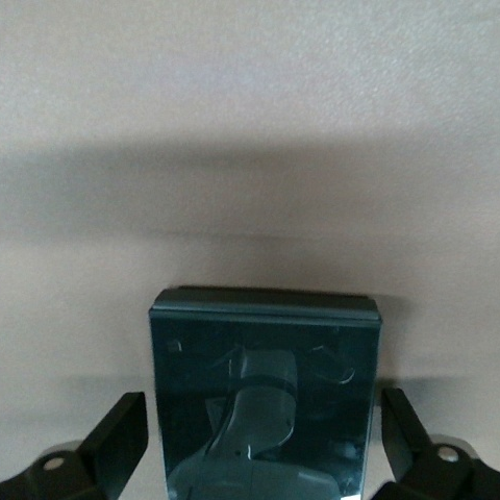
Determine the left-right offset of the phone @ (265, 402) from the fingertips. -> About 0.2 cm to the right, I think.
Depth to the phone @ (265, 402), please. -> 12.9 cm, roughly.
